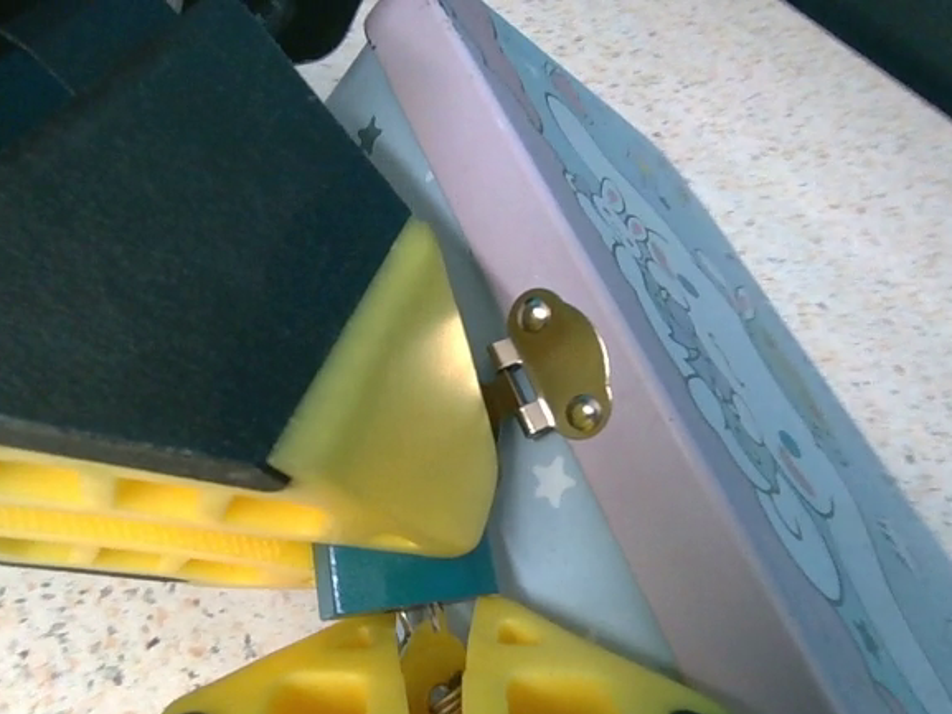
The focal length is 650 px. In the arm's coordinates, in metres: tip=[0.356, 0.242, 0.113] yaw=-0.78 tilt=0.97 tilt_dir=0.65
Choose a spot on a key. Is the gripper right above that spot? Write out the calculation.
Key: pixel (436, 683)
Where the gripper would land: (365, 694)
Offset right in the picture ≈ -0.001 m
Offset up in the picture ≈ -0.006 m
Picture right, in the arm's axes = (cos(yaw), sin(yaw)) = (cos(-0.78), sin(-0.78)) = (0.711, -0.703)
Picture up, in the arm's axes = (-sin(yaw), cos(yaw)) = (0.703, 0.711)
Move = offset right * picture right + offset up * picture up = -0.001 * (0.711, -0.703) + (-0.006) * (0.703, 0.711) = (-0.005, -0.004) m
Goal = tip + move = (0.356, 0.242) + (-0.005, -0.004) = (0.351, 0.238) m
Distance to move = sqrt((-0.005)^2 + (-0.004)^2) = 0.006 m
Lined up (within 0.02 m)? 0.006 < 0.02, so yes
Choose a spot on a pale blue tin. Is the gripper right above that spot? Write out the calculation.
Pale blue tin: pixel (688, 414)
Where the gripper would land: (365, 694)
Offset right in the picture ≈ 0.030 m
Offset up in the picture ≈ 0.025 m
Picture right, in the arm's axes = (cos(yaw), sin(yaw)) = (cos(-0.78), sin(-0.78)) = (0.711, -0.703)
Picture up, in the arm's axes = (-sin(yaw), cos(yaw)) = (0.703, 0.711)
Move = offset right * picture right + offset up * picture up = 0.030 * (0.711, -0.703) + 0.025 * (0.703, 0.711) = (0.039, -0.003) m
Goal = tip + move = (0.356, 0.242) + (0.039, -0.003) = (0.395, 0.239) m
Distance to move = sqrt(0.039^2 + (-0.003)^2) = 0.039 m
Lined up (within 0.02 m)? 0.039 >= 0.02, so no
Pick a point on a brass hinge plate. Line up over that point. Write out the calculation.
Brass hinge plate: pixel (556, 365)
Where the gripper would land: (365, 694)
Offset right in the picture ≈ 0.014 m
Offset up in the picture ≈ 0.033 m
Picture right, in the arm's axes = (cos(yaw), sin(yaw)) = (cos(-0.78), sin(-0.78)) = (0.711, -0.703)
Picture up, in the arm's axes = (-sin(yaw), cos(yaw)) = (0.703, 0.711)
Move = offset right * picture right + offset up * picture up = 0.014 * (0.711, -0.703) + 0.033 * (0.703, 0.711) = (0.033, 0.014) m
Goal = tip + move = (0.356, 0.242) + (0.033, 0.014) = (0.389, 0.256) m
Distance to move = sqrt(0.033^2 + 0.014^2) = 0.036 m
Already lined up (within 0.02 m)? 0.036 >= 0.02, so no
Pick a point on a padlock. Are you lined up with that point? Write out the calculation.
Padlock: pixel (400, 577)
Where the gripper would land: (365, 694)
Offset right in the picture ≈ -0.007 m, after correcting for the viewing angle (in raw pixels, the point is right of the landing spot)
Offset up in the picture ≈ 0.006 m
Picture right, in the arm's axes = (cos(yaw), sin(yaw)) = (cos(-0.78), sin(-0.78)) = (0.711, -0.703)
Picture up, in the arm's axes = (-sin(yaw), cos(yaw)) = (0.703, 0.711)
Move = offset right * picture right + offset up * picture up = -0.007 * (0.711, -0.703) + 0.006 * (0.703, 0.711) = (-0.001, 0.009) m
Goal = tip + move = (0.356, 0.242) + (-0.001, 0.009) = (0.355, 0.251) m
Distance to move = sqrt((-0.001)^2 + 0.009^2) = 0.009 m
Lined up (within 0.02 m)? 0.009 < 0.02, so yes
